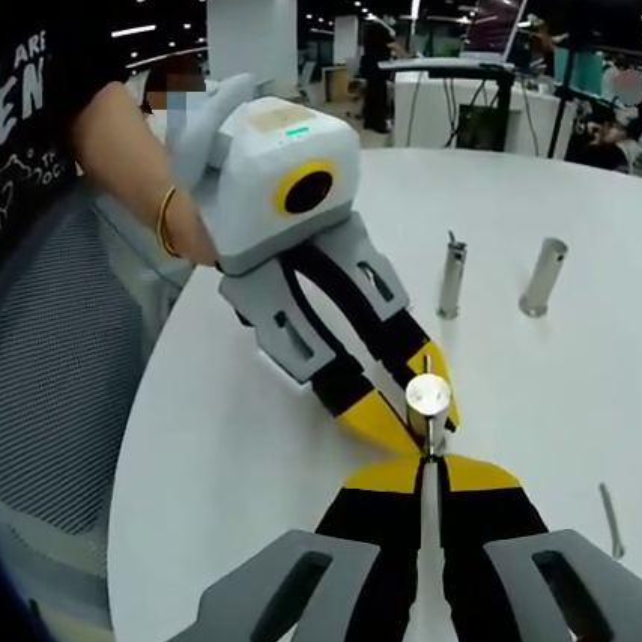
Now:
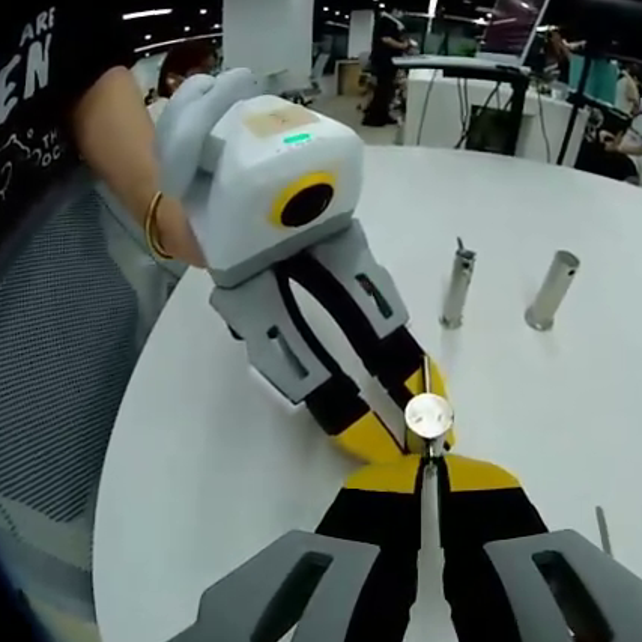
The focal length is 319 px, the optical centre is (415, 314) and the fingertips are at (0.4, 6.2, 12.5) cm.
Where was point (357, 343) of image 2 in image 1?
[360, 327]
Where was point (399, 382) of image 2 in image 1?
[401, 362]
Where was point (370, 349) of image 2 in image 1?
[373, 331]
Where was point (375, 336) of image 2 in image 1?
[377, 318]
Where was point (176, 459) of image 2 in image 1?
[189, 453]
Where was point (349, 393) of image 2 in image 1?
[354, 372]
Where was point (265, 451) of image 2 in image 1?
[274, 442]
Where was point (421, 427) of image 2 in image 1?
[421, 405]
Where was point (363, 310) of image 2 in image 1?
[365, 294]
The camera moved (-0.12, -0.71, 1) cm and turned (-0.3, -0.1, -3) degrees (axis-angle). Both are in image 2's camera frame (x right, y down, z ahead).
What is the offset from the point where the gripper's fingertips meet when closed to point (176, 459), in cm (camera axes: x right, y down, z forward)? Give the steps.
Match in image 1: (189, 453)
Lens distortion: too large to triangulate
Depth ≈ 14.2 cm
Right of the camera ≈ -15.0 cm
Down from the camera ≈ 9.0 cm
Offset = (right, down, depth) - fingertips = (-15.0, 9.0, 14.2) - (0.4, 6.2, 12.5) = (-15.4, 2.8, 1.7) cm
Is that point where the fingertips would close? no
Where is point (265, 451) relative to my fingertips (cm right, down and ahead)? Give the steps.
Match in image 1: (274, 442)
Lens distortion: too large to triangulate
Depth ≈ 15.8 cm
Right of the camera ≈ -8.7 cm
Down from the camera ≈ 8.0 cm
Offset = (right, down, depth) - fingertips = (-8.7, 8.0, 15.8) - (0.4, 6.2, 12.5) = (-9.1, 1.8, 3.3) cm
Is that point where the fingertips would close? no
